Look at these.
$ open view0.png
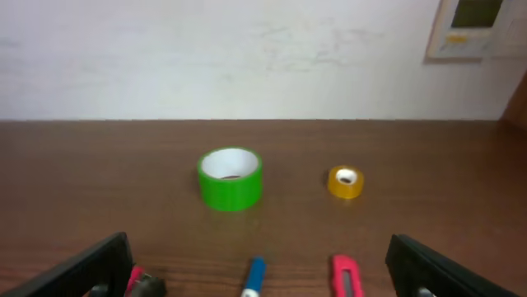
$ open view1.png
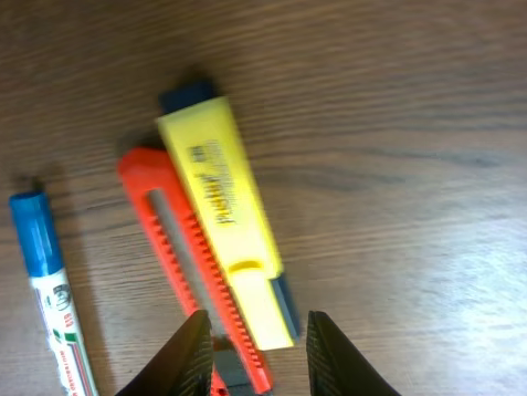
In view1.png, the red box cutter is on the left.
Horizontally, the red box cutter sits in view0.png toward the right.
